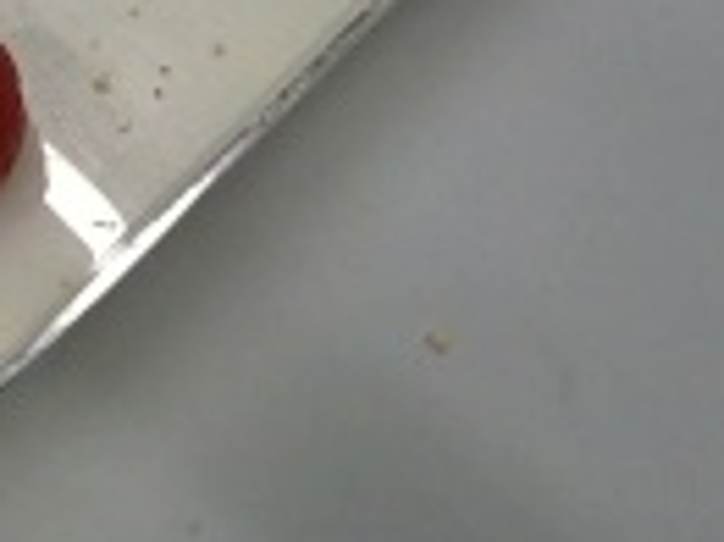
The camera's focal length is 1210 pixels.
Input: Roughly how far is the spot at pixel (677,522) from the spot at pixel (223,212) in the actual scene in cm? Number only.
Output: 6.9
Input: Roughly how far is the spot at pixel (339,445) from the spot at pixel (389,483) in the actual scene in cm? Number only.
Output: 0.8
Input: Roughly how far is the spot at pixel (710,334) from the spot at pixel (74,423) in the actual scene in cm? Number only.
Output: 8.3
Input: Give the depth of the spot at pixel (74,423) relative to the camera. Measure in cm. Number only.
Output: 15.6
Input: What depth does the camera see the spot at pixel (223,212) at in cm? Number only.
Output: 16.8
Input: Please report the distance between the lens and the spot at pixel (710,334). Measure in cm. Number only.
Output: 16.9
